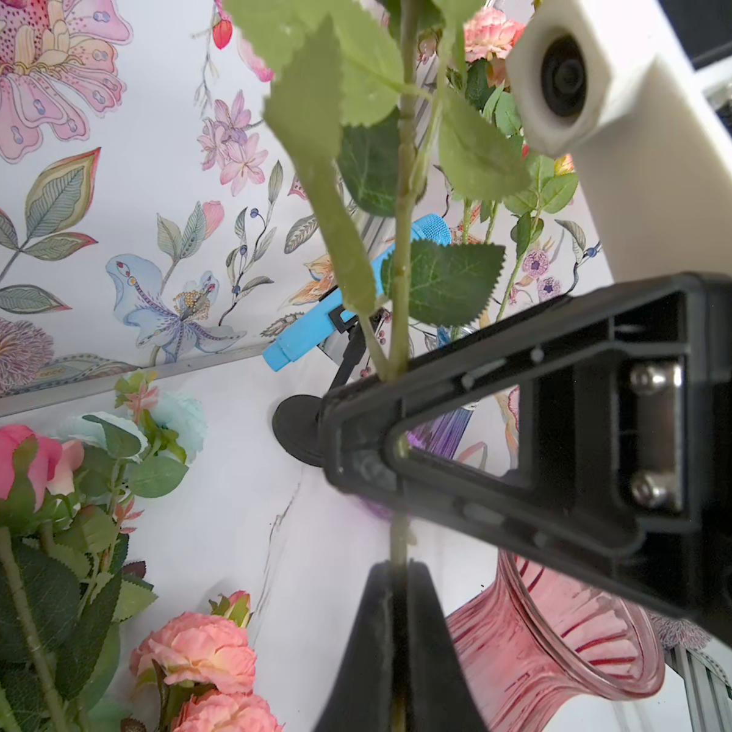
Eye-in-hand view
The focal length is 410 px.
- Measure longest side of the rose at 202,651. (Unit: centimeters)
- Somewhere around 6.6 centimeters.
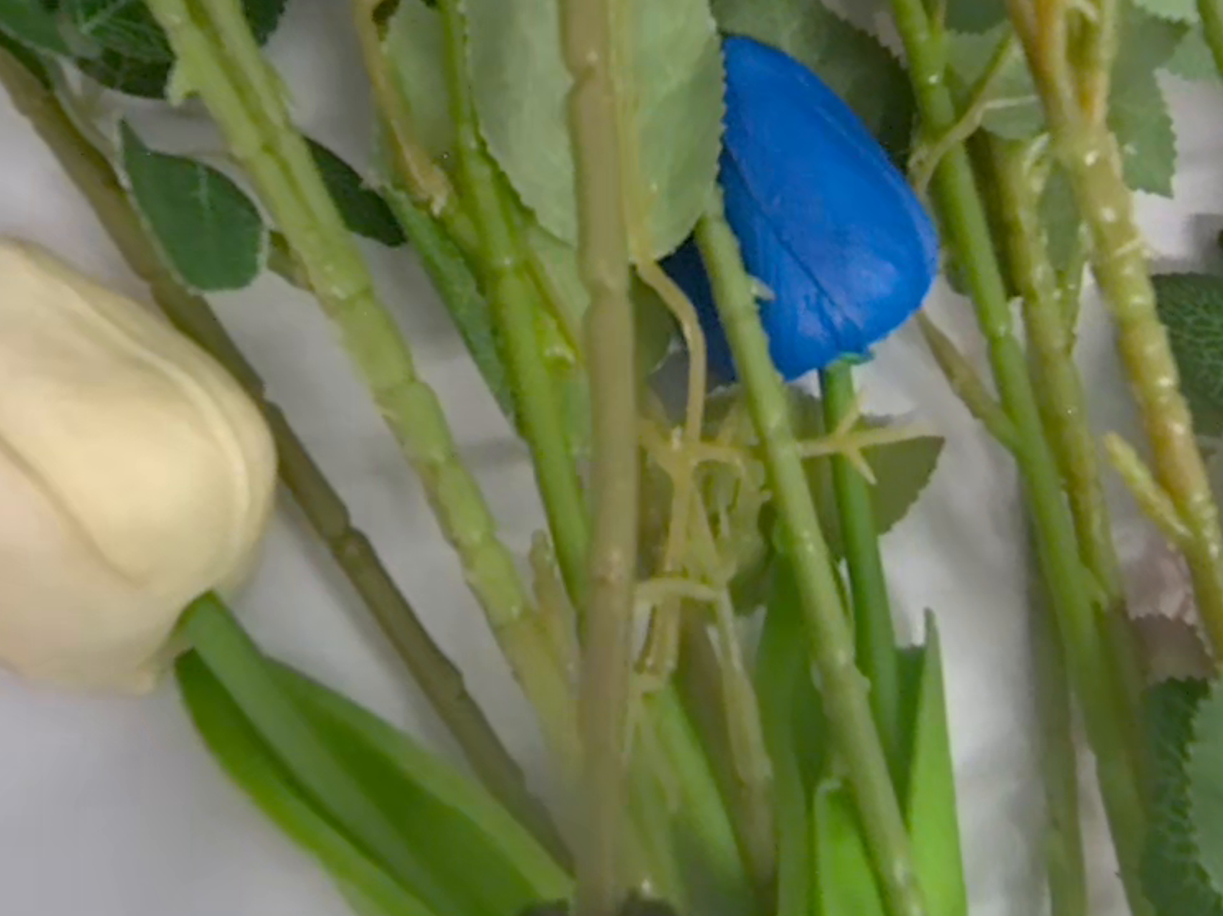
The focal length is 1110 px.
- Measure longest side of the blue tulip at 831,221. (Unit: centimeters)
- Somewhere around 3.6 centimeters.
